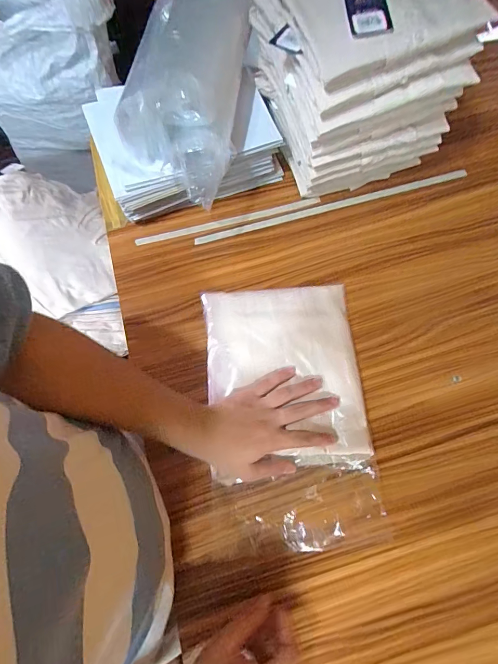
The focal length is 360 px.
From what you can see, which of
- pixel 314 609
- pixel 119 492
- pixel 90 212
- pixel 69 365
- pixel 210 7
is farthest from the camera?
pixel 90 212

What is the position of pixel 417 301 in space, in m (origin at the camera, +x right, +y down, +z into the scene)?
(0.258, -0.046, 0.551)

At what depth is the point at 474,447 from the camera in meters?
0.477

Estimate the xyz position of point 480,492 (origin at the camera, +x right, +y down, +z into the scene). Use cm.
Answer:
(29.4, 20.4, 45.9)

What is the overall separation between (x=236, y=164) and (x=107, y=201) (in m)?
0.226

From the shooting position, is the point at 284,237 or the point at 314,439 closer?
the point at 314,439

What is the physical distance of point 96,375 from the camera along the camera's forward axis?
15.74 inches

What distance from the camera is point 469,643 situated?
0.407 meters

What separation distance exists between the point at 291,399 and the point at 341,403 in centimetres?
7.1

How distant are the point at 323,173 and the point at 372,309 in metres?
0.216

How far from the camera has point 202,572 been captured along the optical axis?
1.444 ft

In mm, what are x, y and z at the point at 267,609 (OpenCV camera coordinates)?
(20, 293, 380)

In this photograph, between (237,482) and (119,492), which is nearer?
(119,492)

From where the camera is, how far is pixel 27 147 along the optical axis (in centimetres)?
120.8

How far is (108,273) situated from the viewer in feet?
2.815

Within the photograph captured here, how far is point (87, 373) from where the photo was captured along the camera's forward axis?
0.394 metres

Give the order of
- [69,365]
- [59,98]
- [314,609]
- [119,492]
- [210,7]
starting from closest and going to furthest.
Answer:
[119,492] < [69,365] < [314,609] < [210,7] < [59,98]

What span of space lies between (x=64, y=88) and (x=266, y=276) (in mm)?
960

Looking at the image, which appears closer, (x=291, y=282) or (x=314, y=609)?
(x=314, y=609)

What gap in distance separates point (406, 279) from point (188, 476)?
434 mm

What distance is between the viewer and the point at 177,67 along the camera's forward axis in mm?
466

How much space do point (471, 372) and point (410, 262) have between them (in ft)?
0.620

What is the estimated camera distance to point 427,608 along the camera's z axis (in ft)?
1.379
